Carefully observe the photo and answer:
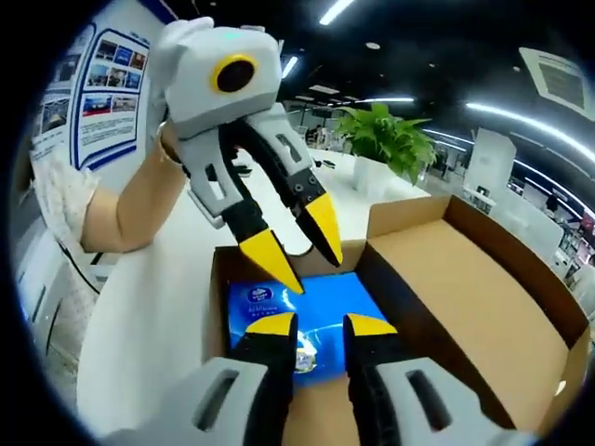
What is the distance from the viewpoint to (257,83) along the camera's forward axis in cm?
9.2

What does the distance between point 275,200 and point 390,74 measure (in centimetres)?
408.3

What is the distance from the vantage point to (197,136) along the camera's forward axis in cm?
10.5

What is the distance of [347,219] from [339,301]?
31.2 centimetres

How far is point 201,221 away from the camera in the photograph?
329 millimetres

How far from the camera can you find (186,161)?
103 millimetres

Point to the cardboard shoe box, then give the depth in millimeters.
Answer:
[465, 288], 137 millimeters

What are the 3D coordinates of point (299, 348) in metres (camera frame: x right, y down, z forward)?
(-0.010, 0.088, 0.119)

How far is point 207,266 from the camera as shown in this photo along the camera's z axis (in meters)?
0.237

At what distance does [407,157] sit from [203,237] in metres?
0.605

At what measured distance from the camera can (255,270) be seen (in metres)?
0.166

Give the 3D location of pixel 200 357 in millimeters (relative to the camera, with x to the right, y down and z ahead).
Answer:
(-107, 124, 129)

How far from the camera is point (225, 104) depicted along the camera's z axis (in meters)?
0.091

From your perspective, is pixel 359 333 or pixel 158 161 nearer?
pixel 359 333

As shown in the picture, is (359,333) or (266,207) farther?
(266,207)

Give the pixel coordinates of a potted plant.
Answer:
[390, 139]

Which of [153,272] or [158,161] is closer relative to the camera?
[158,161]

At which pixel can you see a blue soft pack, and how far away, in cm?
[321,293], 17.1 cm

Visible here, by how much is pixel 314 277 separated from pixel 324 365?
0.093 metres

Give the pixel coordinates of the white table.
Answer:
[149, 316]

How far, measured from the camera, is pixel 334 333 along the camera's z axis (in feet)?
0.441
